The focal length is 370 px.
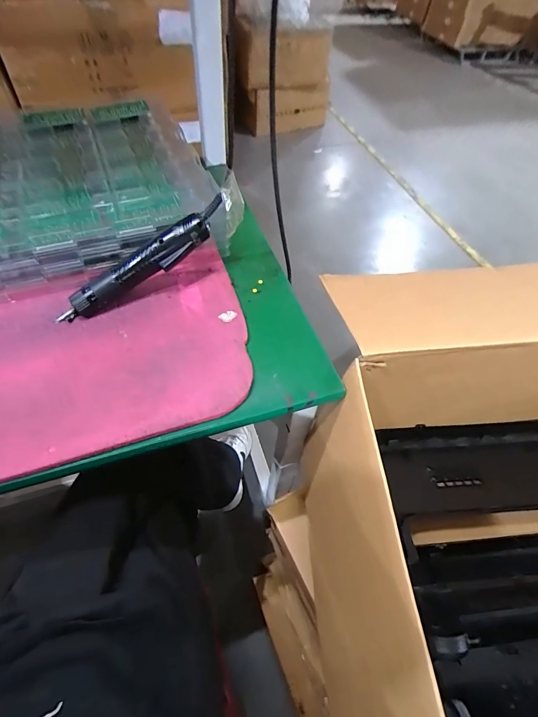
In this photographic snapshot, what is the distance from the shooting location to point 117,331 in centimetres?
46.9

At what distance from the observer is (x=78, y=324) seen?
47.8 cm

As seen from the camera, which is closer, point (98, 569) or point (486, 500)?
point (98, 569)

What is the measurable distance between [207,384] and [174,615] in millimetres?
283

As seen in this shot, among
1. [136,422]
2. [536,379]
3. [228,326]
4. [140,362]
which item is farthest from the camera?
[536,379]

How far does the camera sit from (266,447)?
123.7cm

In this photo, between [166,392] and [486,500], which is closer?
[166,392]

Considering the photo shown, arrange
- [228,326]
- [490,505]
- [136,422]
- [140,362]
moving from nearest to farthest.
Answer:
1. [136,422]
2. [140,362]
3. [228,326]
4. [490,505]

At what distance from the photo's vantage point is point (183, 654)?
1.406 ft

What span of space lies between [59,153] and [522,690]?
97.5cm

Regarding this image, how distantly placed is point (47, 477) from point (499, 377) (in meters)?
0.580

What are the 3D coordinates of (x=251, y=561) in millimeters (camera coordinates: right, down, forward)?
(-49, 580, 1065)

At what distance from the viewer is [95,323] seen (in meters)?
0.480

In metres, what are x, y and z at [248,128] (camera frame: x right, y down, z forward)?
(-0.130, -1.500, 2.425)

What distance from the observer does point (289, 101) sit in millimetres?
2452

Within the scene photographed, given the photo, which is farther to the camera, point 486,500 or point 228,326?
point 486,500

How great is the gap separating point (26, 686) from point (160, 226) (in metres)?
0.535

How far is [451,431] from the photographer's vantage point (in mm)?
655

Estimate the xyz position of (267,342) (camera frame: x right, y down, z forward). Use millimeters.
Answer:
(-3, -21, 498)

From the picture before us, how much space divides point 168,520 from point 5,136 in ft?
2.517

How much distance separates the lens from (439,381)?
0.521 m

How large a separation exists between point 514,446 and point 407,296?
0.331 m

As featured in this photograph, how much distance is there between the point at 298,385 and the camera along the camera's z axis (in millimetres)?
445
